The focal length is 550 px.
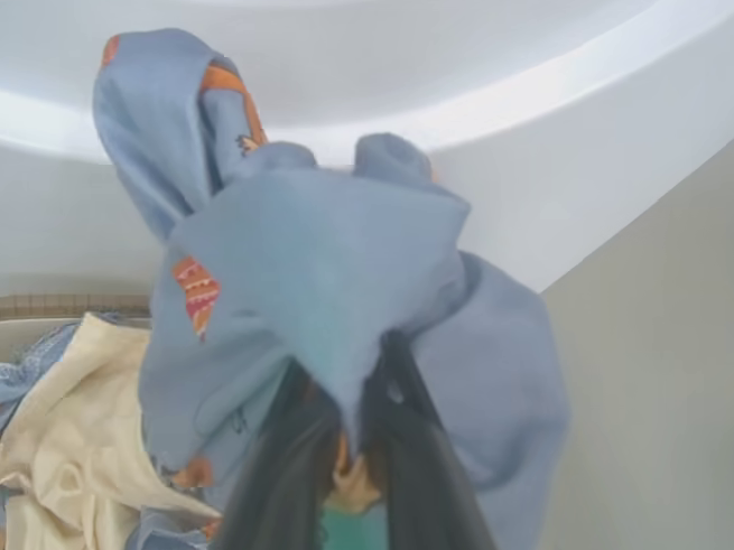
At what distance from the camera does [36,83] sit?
0.690ft

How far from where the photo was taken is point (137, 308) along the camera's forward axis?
30.2cm

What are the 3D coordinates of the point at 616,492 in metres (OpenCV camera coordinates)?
(0.240, 0.210, 0.525)

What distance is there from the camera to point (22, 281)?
29.0 centimetres

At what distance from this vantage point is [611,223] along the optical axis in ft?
1.136

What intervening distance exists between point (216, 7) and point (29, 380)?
210mm

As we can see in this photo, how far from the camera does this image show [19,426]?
0.274 m

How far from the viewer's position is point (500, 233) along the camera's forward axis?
1.088ft

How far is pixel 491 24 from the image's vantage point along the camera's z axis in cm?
22.5

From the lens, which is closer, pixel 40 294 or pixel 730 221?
pixel 40 294

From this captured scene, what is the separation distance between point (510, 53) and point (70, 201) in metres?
0.205

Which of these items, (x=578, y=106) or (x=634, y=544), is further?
(x=634, y=544)

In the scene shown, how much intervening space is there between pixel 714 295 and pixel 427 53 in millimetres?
714

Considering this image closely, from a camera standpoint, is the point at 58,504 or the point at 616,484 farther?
the point at 616,484

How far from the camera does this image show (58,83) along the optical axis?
21.2cm

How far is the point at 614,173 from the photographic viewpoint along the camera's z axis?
0.297 metres

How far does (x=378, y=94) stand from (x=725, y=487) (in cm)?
59.4

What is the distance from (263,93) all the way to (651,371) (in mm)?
578

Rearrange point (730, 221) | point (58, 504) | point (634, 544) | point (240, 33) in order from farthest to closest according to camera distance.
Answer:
point (730, 221) > point (634, 544) > point (58, 504) > point (240, 33)

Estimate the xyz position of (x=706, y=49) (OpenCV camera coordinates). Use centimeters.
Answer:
(14.5, -9.6, 23.1)

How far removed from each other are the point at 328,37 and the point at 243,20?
34mm

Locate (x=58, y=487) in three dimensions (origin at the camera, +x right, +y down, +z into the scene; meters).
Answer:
(-0.152, 0.105, 0.269)

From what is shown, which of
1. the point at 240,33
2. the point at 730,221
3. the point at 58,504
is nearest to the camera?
the point at 240,33
